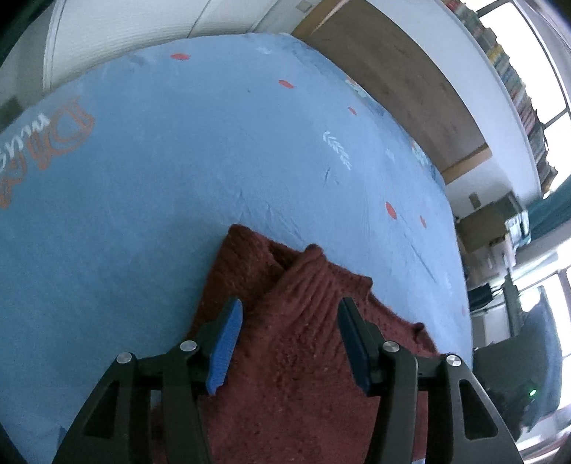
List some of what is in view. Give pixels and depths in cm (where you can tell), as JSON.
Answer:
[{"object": "blue bedsheet", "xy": [175, 171], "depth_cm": 22.0}, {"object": "maroon knitted sweater", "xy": [286, 364]}]

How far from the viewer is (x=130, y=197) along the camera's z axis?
0.18m

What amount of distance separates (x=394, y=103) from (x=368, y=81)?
215 millimetres

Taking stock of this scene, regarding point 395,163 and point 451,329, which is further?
point 395,163

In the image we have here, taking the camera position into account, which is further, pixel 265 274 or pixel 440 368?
pixel 265 274

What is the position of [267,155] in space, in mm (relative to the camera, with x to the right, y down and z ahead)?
(-26, -110, 314)

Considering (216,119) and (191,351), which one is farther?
(216,119)

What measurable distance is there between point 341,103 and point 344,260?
60.3cm

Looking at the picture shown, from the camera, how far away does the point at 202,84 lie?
0.31 meters

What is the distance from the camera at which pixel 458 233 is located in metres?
1.43

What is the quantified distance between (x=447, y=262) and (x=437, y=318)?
0.32 m

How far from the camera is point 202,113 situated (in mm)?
281

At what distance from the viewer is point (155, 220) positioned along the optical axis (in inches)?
7.29

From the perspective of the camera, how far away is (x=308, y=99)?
1.677ft

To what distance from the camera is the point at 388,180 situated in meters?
0.56

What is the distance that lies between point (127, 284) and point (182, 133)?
0.19 metres

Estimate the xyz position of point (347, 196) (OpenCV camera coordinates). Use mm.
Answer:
(109, -63, 387)

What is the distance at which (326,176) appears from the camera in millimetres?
375
